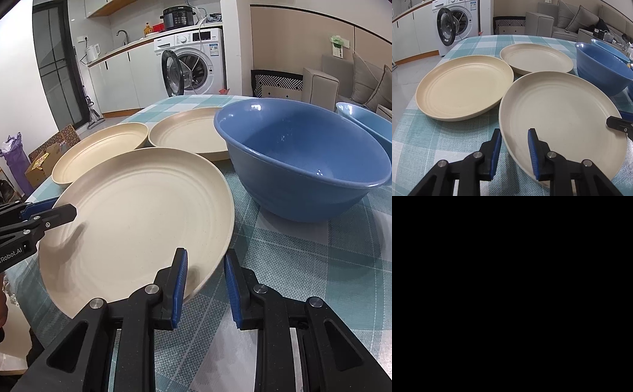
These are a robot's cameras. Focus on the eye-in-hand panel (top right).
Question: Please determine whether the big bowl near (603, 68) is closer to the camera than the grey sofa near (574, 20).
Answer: Yes

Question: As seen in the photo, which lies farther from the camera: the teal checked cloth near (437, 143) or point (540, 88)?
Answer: That's point (540, 88).

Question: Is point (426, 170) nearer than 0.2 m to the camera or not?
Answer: Yes

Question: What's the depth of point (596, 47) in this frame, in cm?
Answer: 25.7 cm, roughly.

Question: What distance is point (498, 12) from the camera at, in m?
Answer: Somewhere near 1.585 m.

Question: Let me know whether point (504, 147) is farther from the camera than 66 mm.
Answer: Yes

